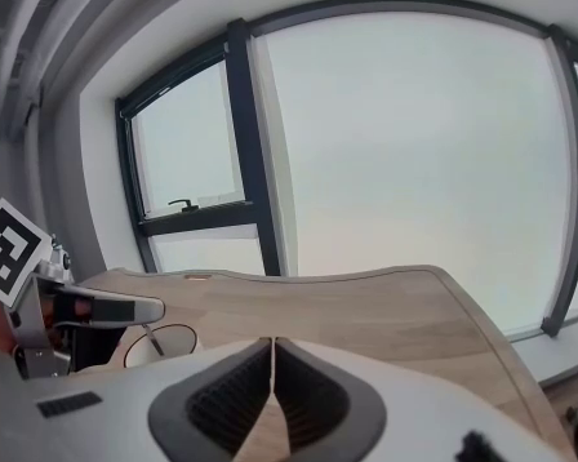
> As seen in the photo, which lies farther from the camera: the surface at (137, 185) or the surface at (280, 365)?
the surface at (137, 185)
> As seen in the photo, which lies farther from the camera: the surface at (174, 284) or the surface at (358, 263)?
the surface at (358, 263)
> As seen in the photo, which lies farther from the camera: the surface at (221, 292) or the surface at (292, 272)?
the surface at (292, 272)
> What depth does the camera see the surface at (302, 146) at?
0.800 metres
